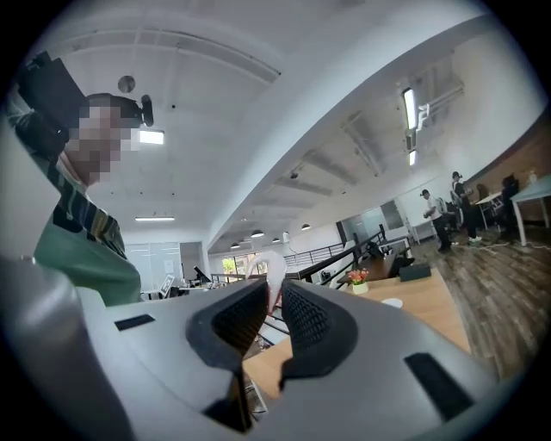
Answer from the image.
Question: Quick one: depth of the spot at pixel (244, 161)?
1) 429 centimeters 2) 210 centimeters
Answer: 2) 210 centimeters

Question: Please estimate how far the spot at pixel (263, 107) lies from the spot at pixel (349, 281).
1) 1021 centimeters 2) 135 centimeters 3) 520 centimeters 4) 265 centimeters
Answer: 4) 265 centimeters

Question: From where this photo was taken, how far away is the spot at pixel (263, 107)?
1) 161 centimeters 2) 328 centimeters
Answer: 1) 161 centimeters

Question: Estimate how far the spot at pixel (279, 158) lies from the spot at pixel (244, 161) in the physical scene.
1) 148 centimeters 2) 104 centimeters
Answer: 2) 104 centimeters

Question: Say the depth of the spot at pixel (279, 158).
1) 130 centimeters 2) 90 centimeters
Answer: 1) 130 centimeters

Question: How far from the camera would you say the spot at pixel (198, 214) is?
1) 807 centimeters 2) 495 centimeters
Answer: 2) 495 centimeters

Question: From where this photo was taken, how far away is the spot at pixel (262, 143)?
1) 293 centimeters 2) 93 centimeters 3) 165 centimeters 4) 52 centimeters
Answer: 3) 165 centimeters

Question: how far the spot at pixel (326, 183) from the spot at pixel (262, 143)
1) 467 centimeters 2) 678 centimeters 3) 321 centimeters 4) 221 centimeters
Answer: 1) 467 centimeters

